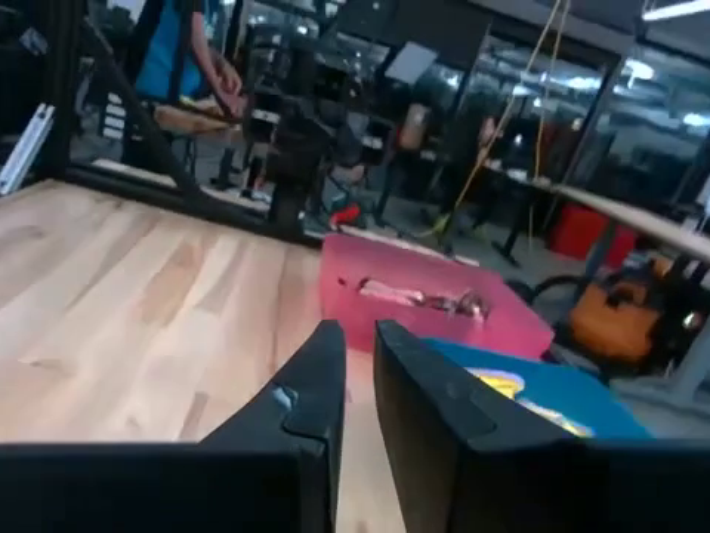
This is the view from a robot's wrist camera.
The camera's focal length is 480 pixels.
| the point at column 107, row 259 vs the point at column 608, row 250 nearer | The point at column 107, row 259 |
| the point at column 497, row 176 camera depth | 382 centimeters |
| nearest pick (the point at column 19, row 421, the point at column 546, row 139) | The point at column 19, row 421 |
| viewer distance to the point at column 99, row 295 | 45 centimeters |
| the point at column 170, row 270 depth estimate | 54 centimeters |
